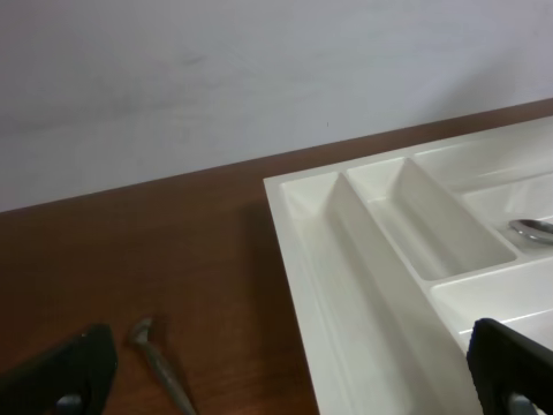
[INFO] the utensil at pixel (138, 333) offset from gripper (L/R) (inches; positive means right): -5
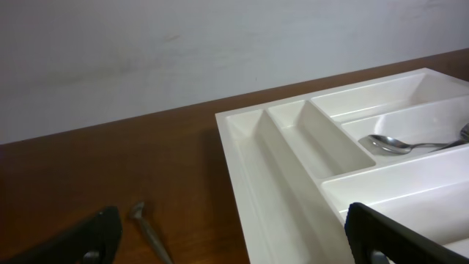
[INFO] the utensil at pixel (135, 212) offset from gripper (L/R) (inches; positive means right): -5
